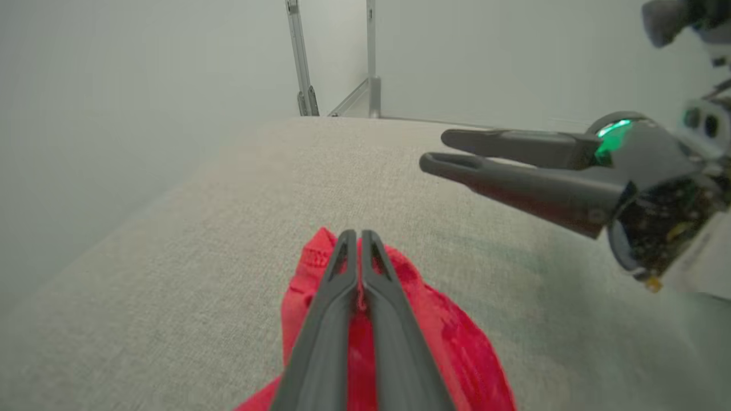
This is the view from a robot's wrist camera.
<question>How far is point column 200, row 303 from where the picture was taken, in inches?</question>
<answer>8.3 inches</answer>
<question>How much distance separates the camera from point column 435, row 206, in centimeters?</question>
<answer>27.4 centimeters</answer>
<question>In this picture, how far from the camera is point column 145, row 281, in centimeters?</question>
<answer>22.9 centimeters</answer>
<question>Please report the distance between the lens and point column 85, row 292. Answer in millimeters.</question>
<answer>218 millimeters</answer>
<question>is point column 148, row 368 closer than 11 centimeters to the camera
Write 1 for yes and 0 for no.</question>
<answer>0</answer>
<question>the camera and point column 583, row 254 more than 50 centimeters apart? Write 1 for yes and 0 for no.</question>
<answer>0</answer>
